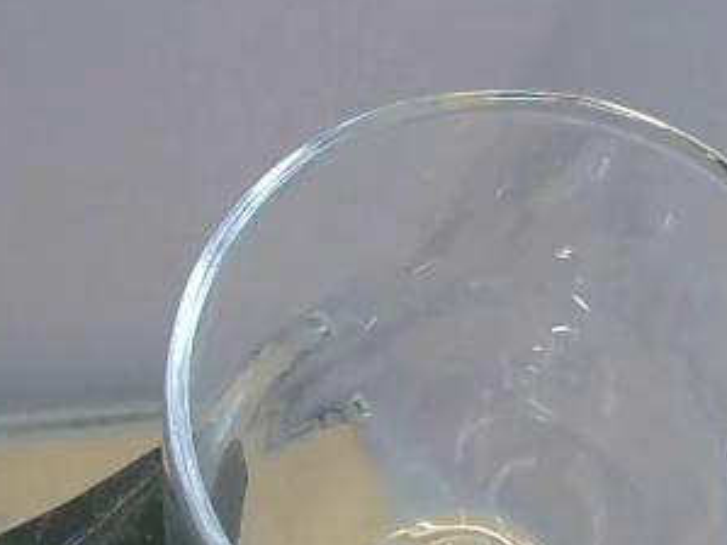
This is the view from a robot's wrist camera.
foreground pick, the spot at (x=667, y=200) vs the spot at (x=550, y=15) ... the spot at (x=667, y=200)
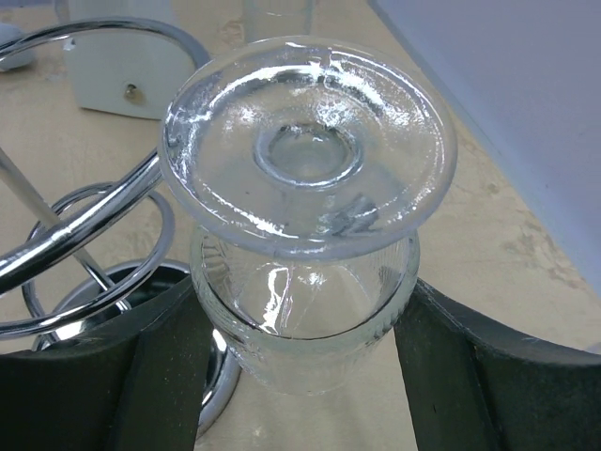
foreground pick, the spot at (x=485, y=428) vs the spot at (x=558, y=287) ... the spot at (x=485, y=428)
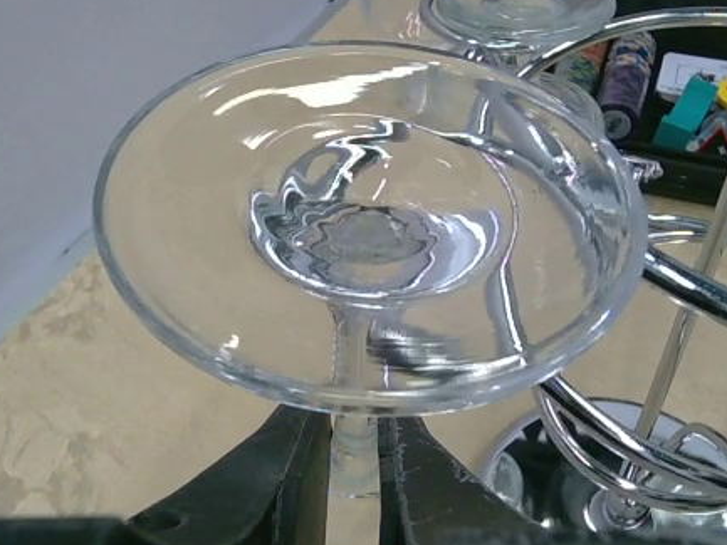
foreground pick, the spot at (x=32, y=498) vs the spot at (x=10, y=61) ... the spot at (x=32, y=498)
